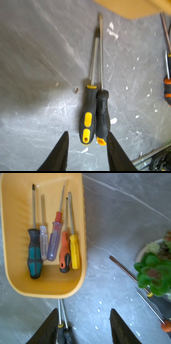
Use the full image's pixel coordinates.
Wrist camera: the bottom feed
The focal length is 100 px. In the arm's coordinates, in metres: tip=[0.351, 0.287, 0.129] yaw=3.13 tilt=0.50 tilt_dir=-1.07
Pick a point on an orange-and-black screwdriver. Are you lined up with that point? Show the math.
Orange-and-black screwdriver: at (65, 252)
Going straight down, the gripper lands at: (95, 280)
Error right in the picture ~ -0.065 m
Error up in the picture ~ 0.059 m
Picture right, in the arm's axes = (cos(yaw), sin(yaw)) = (cos(3.13), sin(3.13)) = (-1.000, 0.012)
Picture up, in the arm's axes = (-sin(yaw), cos(yaw)) = (-0.012, -1.000)
Move = error right * picture right + error up * picture up = -0.065 * (-1.000, 0.012) + 0.059 * (-0.012, -1.000) = (0.064, -0.060) m
New position = tip + move = (0.351, 0.287) + (0.064, -0.060) = (0.415, 0.227) m
Distance to move = sqrt(0.064**2 + (-0.060)**2) = 0.088 m
Lined up (within 0.02 m)? 0.088 >= 0.02, so no
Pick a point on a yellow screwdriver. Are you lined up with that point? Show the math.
Yellow screwdriver: at (74, 251)
Going straight down, the gripper lands at: (95, 280)
Error right in the picture ~ -0.044 m
Error up in the picture ~ 0.061 m
Picture right, in the arm's axes = (cos(yaw), sin(yaw)) = (cos(3.13), sin(3.13)) = (-1.000, 0.012)
Picture up, in the arm's axes = (-sin(yaw), cos(yaw)) = (-0.012, -1.000)
Move = error right * picture right + error up * picture up = -0.044 * (-1.000, 0.012) + 0.061 * (-0.012, -1.000) = (0.043, -0.062) m
New position = tip + move = (0.351, 0.287) + (0.043, -0.062) = (0.394, 0.225) m
Distance to move = sqrt(0.043**2 + (-0.062)**2) = 0.075 m
Lined up (within 0.02 m)? 0.075 >= 0.02, so no
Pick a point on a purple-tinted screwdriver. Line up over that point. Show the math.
Purple-tinted screwdriver: at (54, 242)
Going straight down, the gripper lands at: (95, 280)
Error right in the picture ~ -0.093 m
Error up in the picture ~ 0.082 m
Picture right, in the arm's axes = (cos(yaw), sin(yaw)) = (cos(3.13), sin(3.13)) = (-1.000, 0.012)
Picture up, in the arm's axes = (-sin(yaw), cos(yaw)) = (-0.012, -1.000)
Move = error right * picture right + error up * picture up = -0.093 * (-1.000, 0.012) + 0.082 * (-0.012, -1.000) = (0.092, -0.083) m
New position = tip + move = (0.351, 0.287) + (0.092, -0.083) = (0.443, 0.204) m
Distance to move = sqrt(0.092**2 + (-0.083)**2) = 0.124 m
Lined up before moving (within 0.02 m)? 0.124 >= 0.02, so no
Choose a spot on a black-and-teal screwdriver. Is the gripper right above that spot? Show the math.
Black-and-teal screwdriver: at (33, 255)
Going straight down, the gripper lands at: (95, 280)
Error right in the picture ~ -0.140 m
Error up in the picture ~ 0.052 m
Picture right, in the arm's axes = (cos(yaw), sin(yaw)) = (cos(3.13), sin(3.13)) = (-1.000, 0.012)
Picture up, in the arm's axes = (-sin(yaw), cos(yaw)) = (-0.012, -1.000)
Move = error right * picture right + error up * picture up = -0.140 * (-1.000, 0.012) + 0.052 * (-0.012, -1.000) = (0.139, -0.054) m
New position = tip + move = (0.351, 0.287) + (0.139, -0.054) = (0.490, 0.233) m
Distance to move = sqrt(0.139**2 + (-0.054)**2) = 0.149 m
Lined up (within 0.02 m)? 0.149 >= 0.02, so no
